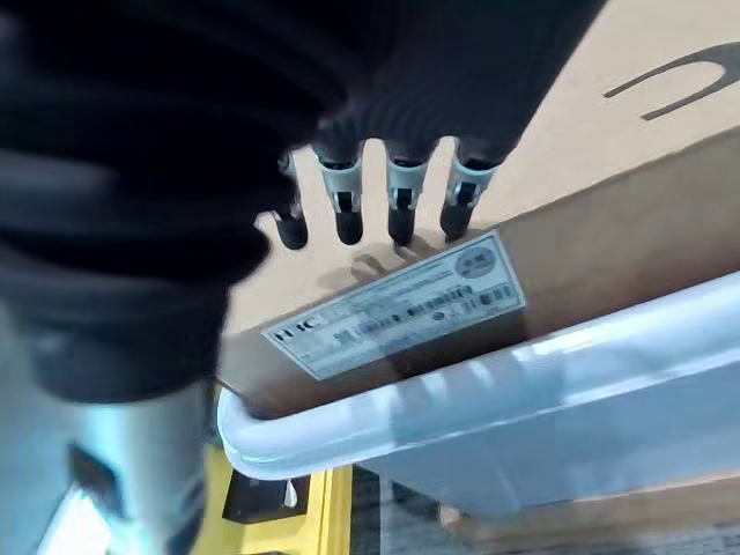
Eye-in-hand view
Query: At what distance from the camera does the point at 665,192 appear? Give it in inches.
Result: 5.9 inches.
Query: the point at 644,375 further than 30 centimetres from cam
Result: No.
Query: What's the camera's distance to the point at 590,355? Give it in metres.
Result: 0.170 metres.
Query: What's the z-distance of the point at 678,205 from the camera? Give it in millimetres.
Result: 154 millimetres.
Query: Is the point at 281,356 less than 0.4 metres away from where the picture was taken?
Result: Yes.
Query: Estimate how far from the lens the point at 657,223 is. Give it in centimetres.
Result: 16.0 centimetres.
